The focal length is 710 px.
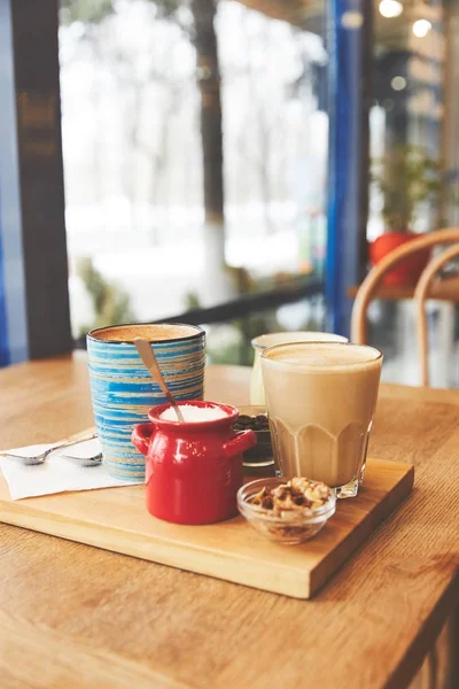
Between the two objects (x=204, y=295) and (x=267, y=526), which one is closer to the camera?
(x=267, y=526)

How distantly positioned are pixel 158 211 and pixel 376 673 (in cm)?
218

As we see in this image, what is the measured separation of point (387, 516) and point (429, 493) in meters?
0.09

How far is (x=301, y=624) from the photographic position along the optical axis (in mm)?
507

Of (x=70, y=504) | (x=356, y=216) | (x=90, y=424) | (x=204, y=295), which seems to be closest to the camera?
(x=70, y=504)

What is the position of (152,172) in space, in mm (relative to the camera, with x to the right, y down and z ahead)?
(-268, -594, 2453)

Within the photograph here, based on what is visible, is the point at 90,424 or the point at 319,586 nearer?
the point at 319,586

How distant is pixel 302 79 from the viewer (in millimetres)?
3232

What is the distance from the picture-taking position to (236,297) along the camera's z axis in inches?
114

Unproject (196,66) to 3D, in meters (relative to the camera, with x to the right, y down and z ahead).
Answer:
(-0.12, -1.02, 2.59)

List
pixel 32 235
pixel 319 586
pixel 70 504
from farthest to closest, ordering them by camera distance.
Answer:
pixel 32 235
pixel 70 504
pixel 319 586

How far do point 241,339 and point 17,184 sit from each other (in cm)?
153

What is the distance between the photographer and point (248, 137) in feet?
9.53

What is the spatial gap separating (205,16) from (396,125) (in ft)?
4.90

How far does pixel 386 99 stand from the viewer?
11.8ft

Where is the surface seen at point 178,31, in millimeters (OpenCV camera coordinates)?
(-180, -1099, 2490)

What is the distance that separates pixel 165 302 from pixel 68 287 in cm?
86

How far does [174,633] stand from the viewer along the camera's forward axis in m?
0.50

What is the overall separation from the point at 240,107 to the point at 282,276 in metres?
0.79

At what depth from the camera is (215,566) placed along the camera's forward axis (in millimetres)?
578

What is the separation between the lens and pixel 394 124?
12.2 ft

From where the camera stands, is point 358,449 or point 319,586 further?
point 358,449

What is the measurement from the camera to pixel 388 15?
3.50 m
